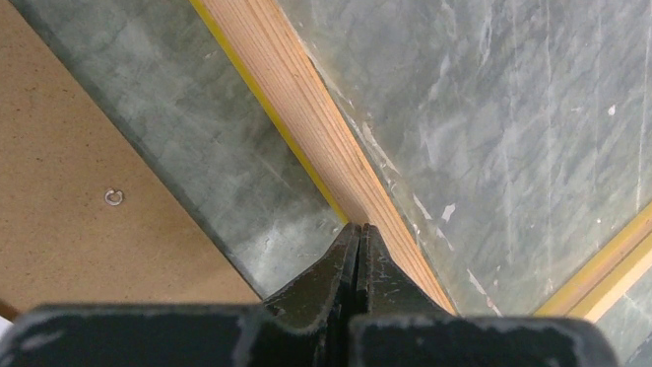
**Where's the brown backing board near (57,247) relative to the claw, left or right?**
left

**How far away does the brown backing board near (57,247) sit from the point where this was shot, in centimetres? Just the number.**
12.1

